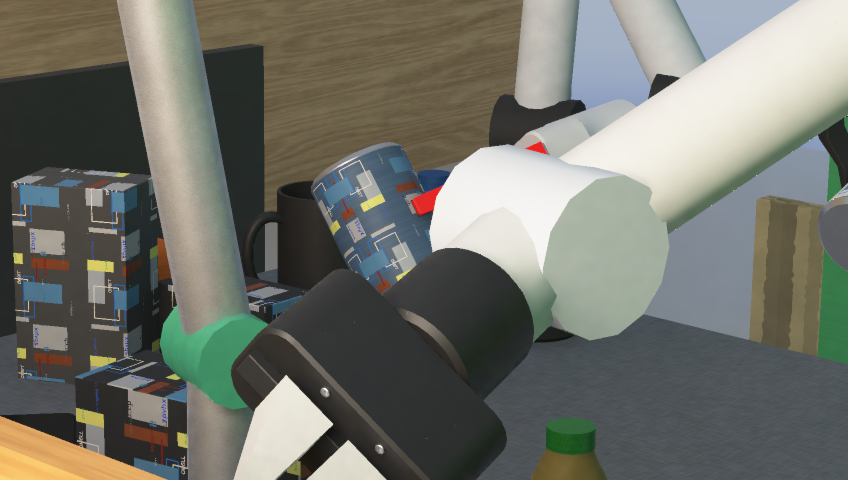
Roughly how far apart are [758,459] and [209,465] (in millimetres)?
455

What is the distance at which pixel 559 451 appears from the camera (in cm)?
124.6

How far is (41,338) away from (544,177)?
2.493ft

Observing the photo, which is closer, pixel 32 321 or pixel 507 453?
pixel 507 453

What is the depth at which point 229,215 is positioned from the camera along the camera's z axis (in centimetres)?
123.7

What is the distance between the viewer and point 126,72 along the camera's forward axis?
2062 mm

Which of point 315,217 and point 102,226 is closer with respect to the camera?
point 102,226

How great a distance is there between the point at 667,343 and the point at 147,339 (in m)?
0.452

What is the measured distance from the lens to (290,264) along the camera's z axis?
72.49 inches

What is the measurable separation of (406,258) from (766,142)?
1.540ft

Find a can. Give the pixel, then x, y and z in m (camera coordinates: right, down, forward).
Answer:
(375, 213), at (-0.034, -0.019, 1.467)

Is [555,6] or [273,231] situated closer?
[555,6]

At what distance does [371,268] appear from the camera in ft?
4.815

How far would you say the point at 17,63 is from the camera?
4.682 meters

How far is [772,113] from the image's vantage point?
1028 mm

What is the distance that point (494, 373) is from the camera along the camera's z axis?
95.4cm

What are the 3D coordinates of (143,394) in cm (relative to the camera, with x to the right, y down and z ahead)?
(-19.5, 10.7, 144.4)

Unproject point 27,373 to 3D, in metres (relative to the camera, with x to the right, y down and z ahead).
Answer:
(-0.321, 0.108, 1.683)
